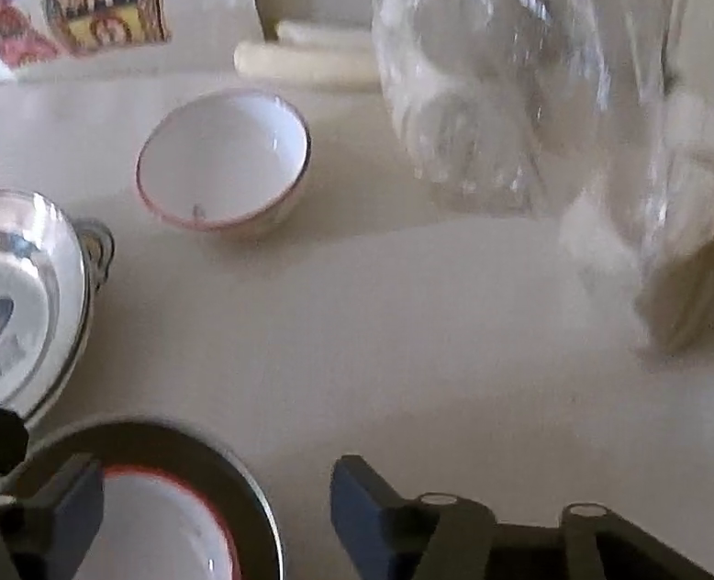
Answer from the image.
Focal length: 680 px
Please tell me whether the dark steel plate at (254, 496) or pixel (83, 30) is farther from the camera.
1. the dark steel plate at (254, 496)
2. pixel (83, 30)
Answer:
2
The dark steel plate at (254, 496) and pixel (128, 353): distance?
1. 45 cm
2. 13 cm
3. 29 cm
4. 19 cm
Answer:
2
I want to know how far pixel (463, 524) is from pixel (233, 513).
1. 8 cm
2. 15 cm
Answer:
2
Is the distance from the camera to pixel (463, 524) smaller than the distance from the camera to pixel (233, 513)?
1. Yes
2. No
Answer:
1
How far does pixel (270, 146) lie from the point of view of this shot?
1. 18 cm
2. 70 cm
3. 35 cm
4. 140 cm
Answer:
3
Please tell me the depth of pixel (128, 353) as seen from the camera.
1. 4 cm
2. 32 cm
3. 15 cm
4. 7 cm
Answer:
2
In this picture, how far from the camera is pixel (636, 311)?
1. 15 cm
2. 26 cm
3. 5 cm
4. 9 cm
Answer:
2
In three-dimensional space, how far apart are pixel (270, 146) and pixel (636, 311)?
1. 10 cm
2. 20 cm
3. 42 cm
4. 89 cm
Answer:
2
